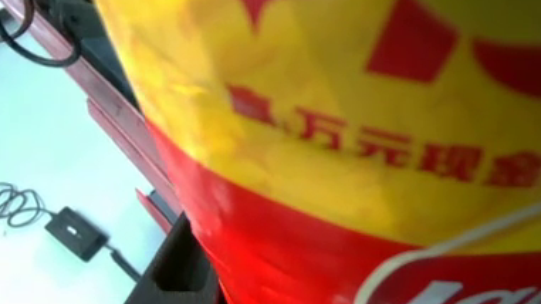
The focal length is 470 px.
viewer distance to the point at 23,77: 80.7 inches.
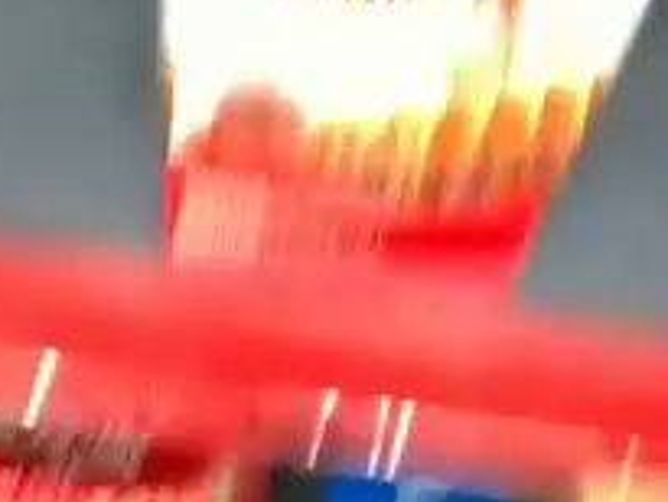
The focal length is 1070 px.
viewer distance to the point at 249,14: 7.3 inches.
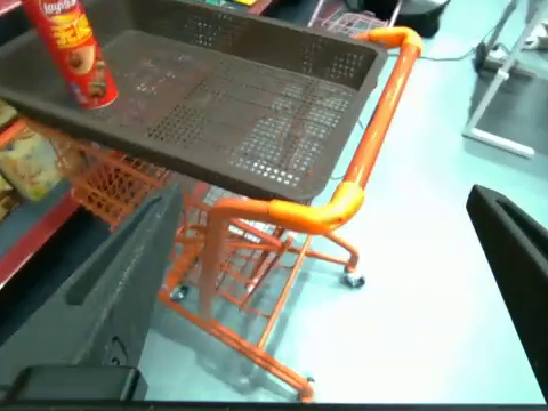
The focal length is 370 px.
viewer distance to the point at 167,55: 26.2 inches.
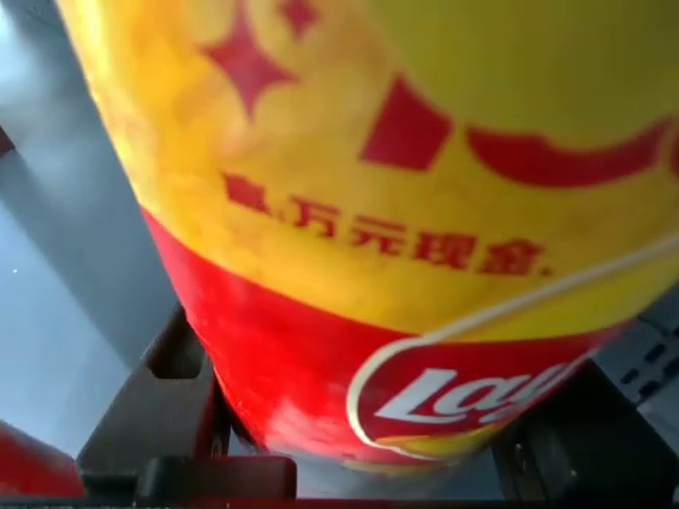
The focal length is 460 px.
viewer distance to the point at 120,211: 14.4 inches.
